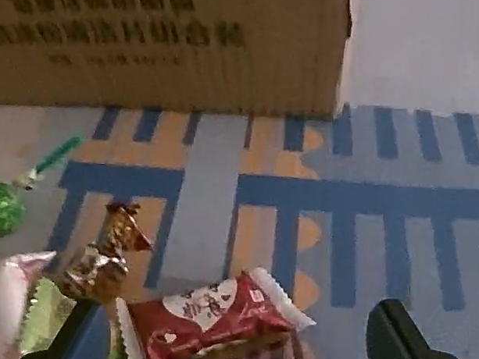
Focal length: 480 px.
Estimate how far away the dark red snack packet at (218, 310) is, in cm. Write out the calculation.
Physical size ≈ 6.0 cm
Edges: (125, 345), (281, 288)
Apparent size = sqrt((281 - 125)^2 + (345 - 288)^2) = 166 px
Distance from the camera = focal length * physical size / apparent size = 480 * 6.0 / 166 = 17.3 cm
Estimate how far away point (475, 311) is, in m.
0.172
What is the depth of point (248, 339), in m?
0.161
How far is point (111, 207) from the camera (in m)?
0.184
